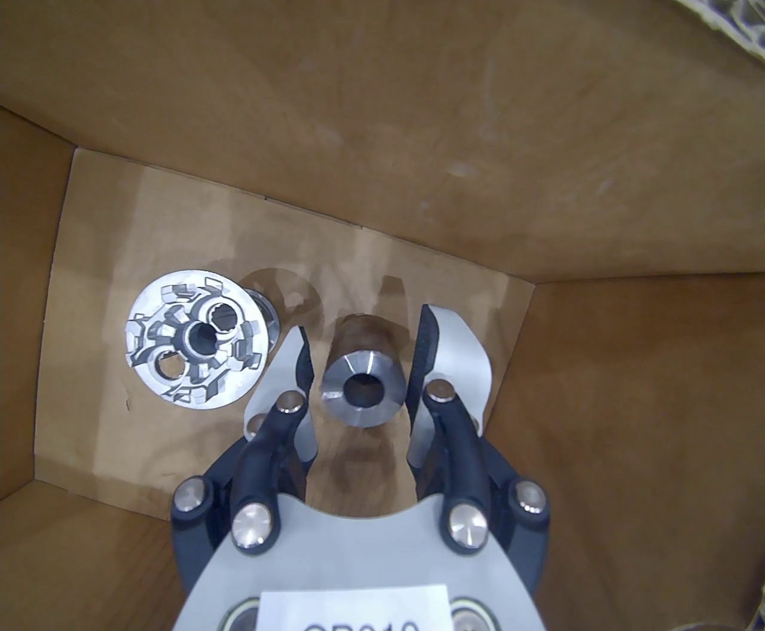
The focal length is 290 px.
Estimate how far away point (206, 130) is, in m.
0.094
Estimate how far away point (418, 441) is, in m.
0.089
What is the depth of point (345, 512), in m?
0.196
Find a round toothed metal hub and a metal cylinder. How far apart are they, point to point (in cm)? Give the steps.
Round toothed metal hub: at (198, 340), depth ≈ 12.3 cm
Metal cylinder: at (365, 382), depth ≈ 11.7 cm
Offset in the image plane ≈ 7.3 cm
Depth offset = 12.3 - 11.7 = 0.6 cm
Distance = sqrt(offset in the image plane^2 + depth offset^2) = sqrt(7.3^2 + 0.6^2) = 7.3 cm
